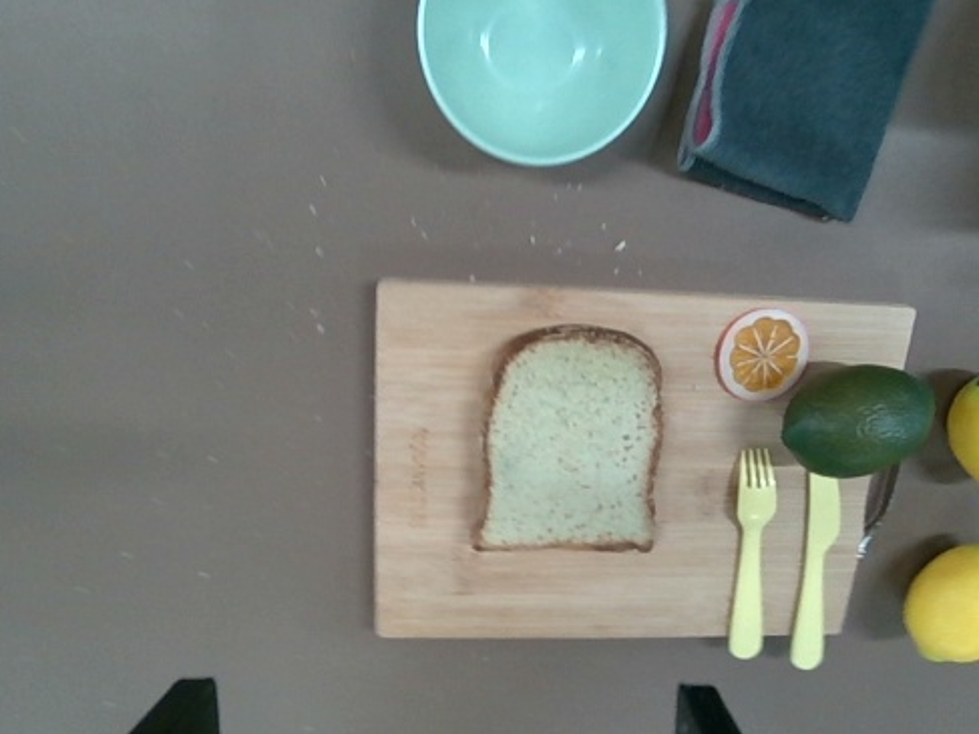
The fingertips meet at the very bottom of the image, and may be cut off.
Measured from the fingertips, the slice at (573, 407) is 32cm away.
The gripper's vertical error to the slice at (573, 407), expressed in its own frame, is 3cm up.
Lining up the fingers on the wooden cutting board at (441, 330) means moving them 2cm to the left and 8cm up.
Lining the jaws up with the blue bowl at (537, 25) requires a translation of 3cm to the right and 24cm up.
